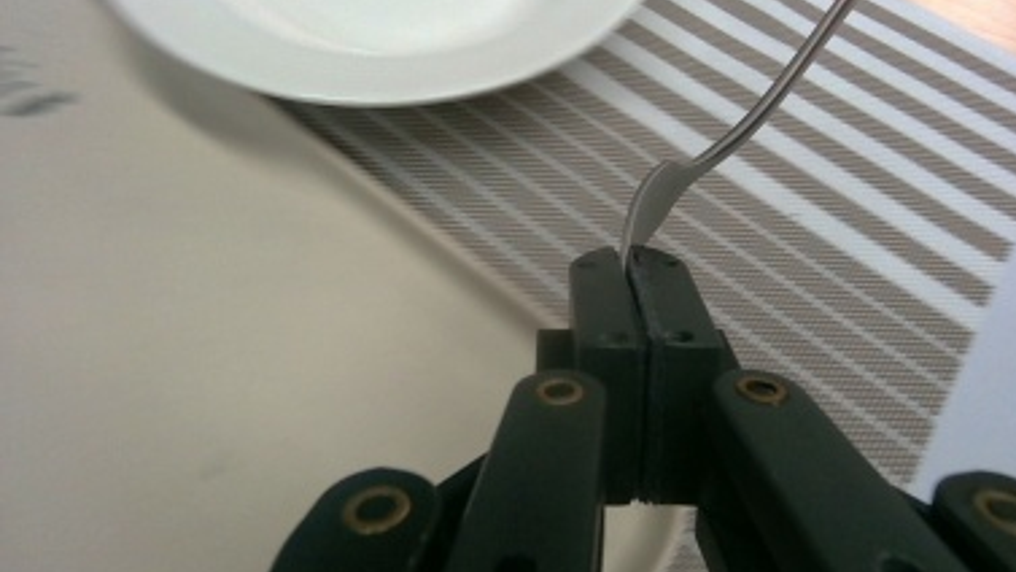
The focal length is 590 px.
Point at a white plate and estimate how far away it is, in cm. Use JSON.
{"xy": [351, 22], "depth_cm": 22.5}
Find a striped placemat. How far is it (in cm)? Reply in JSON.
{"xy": [842, 236], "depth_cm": 20.9}
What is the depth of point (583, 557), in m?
0.049
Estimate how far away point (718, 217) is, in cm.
20.8
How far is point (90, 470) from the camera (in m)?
0.152
